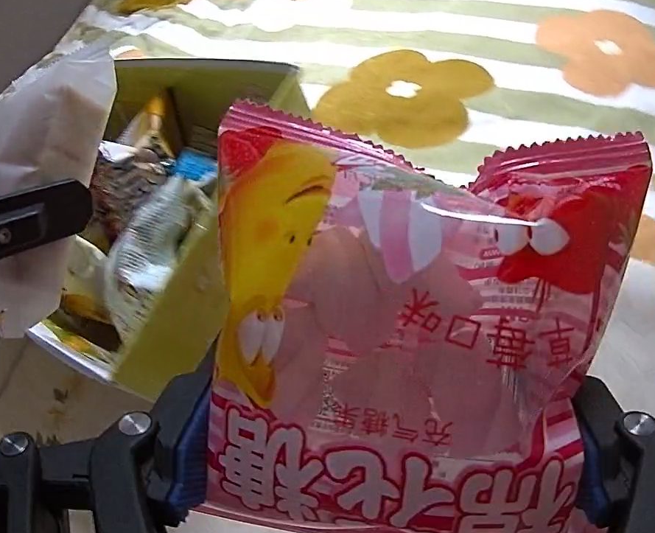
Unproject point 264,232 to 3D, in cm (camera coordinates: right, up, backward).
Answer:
(-1.3, 0.7, -8.9)

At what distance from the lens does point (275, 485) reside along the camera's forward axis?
0.278 feet

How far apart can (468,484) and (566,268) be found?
0.147ft

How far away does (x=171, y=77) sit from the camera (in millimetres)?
378

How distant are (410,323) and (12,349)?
0.523 m

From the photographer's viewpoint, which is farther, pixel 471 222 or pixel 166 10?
pixel 166 10

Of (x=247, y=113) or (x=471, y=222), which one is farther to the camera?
(x=247, y=113)

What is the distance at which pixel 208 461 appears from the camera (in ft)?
0.288

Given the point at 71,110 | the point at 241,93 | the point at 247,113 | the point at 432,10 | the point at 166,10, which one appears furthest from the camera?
the point at 166,10

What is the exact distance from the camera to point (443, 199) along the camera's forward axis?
0.085 metres

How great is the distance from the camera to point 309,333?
83 mm

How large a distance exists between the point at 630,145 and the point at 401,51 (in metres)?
0.776

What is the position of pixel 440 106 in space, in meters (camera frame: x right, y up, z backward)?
(0.175, 0.250, -0.664)

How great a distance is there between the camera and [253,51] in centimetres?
89.4

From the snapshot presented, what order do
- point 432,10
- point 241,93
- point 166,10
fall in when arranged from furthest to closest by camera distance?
1. point 166,10
2. point 432,10
3. point 241,93

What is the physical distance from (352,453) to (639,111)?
0.729 meters

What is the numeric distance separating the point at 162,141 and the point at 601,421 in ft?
1.177

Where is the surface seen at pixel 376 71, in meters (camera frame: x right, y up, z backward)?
(0.081, 0.344, -0.748)

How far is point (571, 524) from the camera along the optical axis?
73 millimetres

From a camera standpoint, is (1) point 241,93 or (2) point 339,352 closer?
(2) point 339,352

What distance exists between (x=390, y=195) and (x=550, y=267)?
0.108 feet

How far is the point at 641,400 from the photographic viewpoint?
236 mm

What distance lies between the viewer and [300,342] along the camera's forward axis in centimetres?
8.3
